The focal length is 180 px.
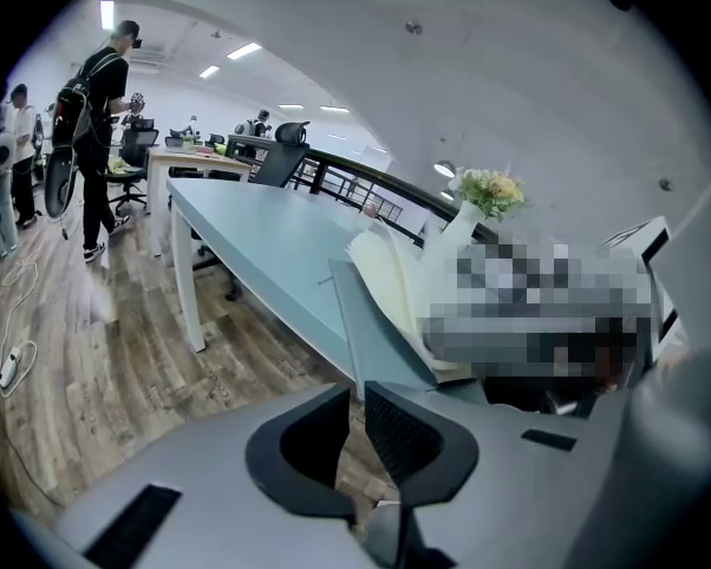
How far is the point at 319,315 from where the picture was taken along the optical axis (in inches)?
6.60

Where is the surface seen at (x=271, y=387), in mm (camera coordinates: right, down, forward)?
(-405, 491, 727)

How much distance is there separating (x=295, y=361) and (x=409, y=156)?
526.9 cm

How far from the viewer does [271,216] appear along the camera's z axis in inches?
13.41

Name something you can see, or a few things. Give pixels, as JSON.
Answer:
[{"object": "notebook", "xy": [391, 283]}]

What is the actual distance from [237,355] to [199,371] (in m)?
0.206

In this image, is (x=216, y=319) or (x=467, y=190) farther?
(x=216, y=319)

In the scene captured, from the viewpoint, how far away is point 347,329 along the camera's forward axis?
0.547ft

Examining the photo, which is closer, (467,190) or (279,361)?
(467,190)

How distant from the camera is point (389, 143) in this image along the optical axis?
3659 millimetres

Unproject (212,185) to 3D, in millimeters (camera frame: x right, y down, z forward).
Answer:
(-379, -267, 366)

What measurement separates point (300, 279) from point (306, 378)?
851 millimetres

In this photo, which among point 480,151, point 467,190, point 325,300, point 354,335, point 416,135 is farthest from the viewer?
point 416,135

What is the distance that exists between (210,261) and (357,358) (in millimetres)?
1390

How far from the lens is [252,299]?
1.130m

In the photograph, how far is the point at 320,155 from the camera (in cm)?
104.8

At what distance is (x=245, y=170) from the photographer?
1232 millimetres

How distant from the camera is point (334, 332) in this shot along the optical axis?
0.523 ft
